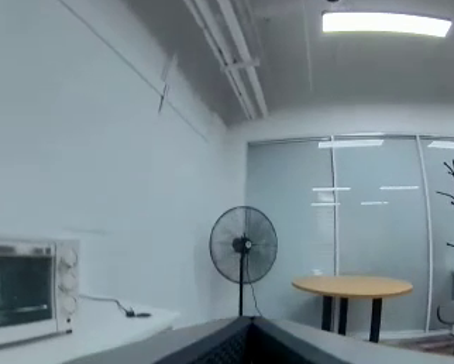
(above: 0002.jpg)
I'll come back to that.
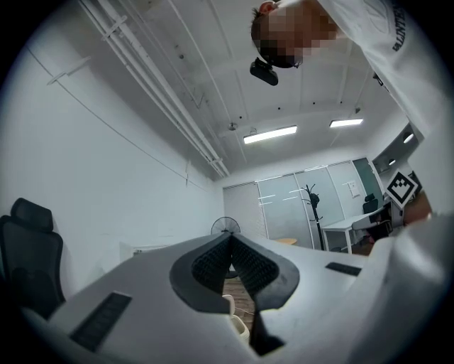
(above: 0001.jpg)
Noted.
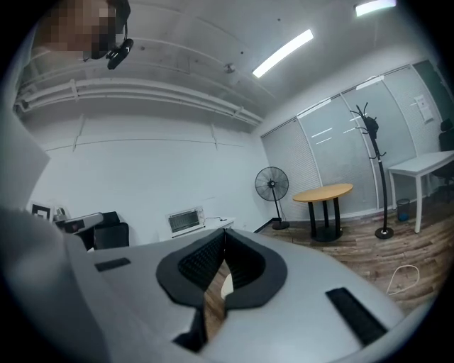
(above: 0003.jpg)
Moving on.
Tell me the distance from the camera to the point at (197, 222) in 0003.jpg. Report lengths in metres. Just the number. 1.14
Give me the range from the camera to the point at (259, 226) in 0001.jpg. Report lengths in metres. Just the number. 2.56
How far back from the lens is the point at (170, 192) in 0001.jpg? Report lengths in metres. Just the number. 1.61
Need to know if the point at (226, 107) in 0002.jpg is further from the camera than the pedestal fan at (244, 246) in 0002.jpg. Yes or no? yes
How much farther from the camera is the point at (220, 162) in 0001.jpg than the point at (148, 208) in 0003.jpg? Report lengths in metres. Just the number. 1.43
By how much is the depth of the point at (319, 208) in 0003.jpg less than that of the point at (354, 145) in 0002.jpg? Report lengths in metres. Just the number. 0.47
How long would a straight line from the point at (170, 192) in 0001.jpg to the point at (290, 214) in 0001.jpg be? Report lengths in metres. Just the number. 2.71
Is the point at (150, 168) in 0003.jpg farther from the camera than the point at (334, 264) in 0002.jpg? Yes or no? no
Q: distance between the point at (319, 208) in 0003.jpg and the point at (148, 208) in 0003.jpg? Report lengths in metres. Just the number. 3.06
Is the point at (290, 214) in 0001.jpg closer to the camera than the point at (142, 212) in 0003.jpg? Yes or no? no
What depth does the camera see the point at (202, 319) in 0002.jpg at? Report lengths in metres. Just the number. 1.90
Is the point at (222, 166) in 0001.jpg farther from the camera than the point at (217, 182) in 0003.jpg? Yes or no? yes
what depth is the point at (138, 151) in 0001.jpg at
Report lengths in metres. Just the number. 1.13
